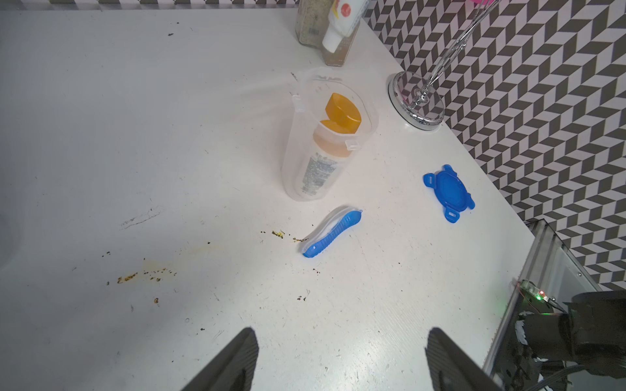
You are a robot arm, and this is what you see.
Q1. Does the toothpaste tube seen at (344, 17) fall at a range of less than 29 centimetres from the camera?
1) Yes 2) No
A1. 2) No

Q2. Please report the distance between the lens and the open cup seen at (305, 170).
1) 12.0 centimetres 2) 53.4 centimetres 3) 25.3 centimetres 4) 112.4 centimetres
A2. 3) 25.3 centimetres

Q3. How far does pixel (91, 26) lie from the point of view of this shot?
1) 28.9 centimetres 2) 55.5 centimetres
A3. 1) 28.9 centimetres

Q4. distance camera pixel (211, 31)
1) 167.0 centimetres 2) 356.7 centimetres 3) 36.6 centimetres 4) 78.2 centimetres
A4. 3) 36.6 centimetres

Q5. Need depth of pixel (209, 152) from the camera.
1) 28.6 centimetres 2) 53.1 centimetres
A5. 1) 28.6 centimetres

Q6. Say how far pixel (404, 346) is from the toothpaste tube seen at (344, 17).
1) 49.1 centimetres 2) 25.3 centimetres
A6. 1) 49.1 centimetres

Q7. Can you estimate how far pixel (211, 31) is from the open cup seen at (305, 170)?
1) 31.4 centimetres 2) 100.5 centimetres 3) 56.2 centimetres
A7. 1) 31.4 centimetres

Q8. Guess how far pixel (404, 346) is from the lens.
1) 15.4 centimetres 2) 29.1 centimetres 3) 8.2 centimetres 4) 4.3 centimetres
A8. 2) 29.1 centimetres

